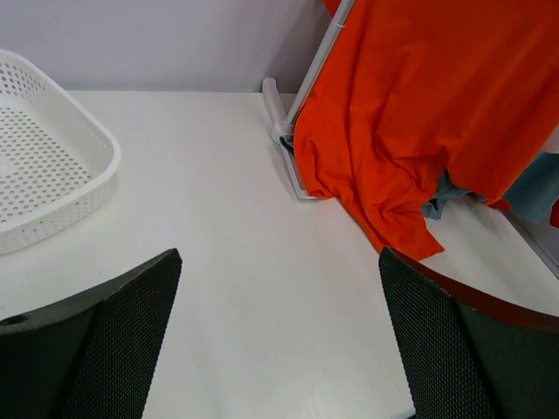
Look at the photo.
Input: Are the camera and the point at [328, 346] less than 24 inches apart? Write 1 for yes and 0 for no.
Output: 1
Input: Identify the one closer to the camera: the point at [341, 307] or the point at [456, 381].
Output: point at [456, 381]
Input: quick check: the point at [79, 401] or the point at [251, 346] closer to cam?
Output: point at [79, 401]
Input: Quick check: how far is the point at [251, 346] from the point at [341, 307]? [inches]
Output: 6.0
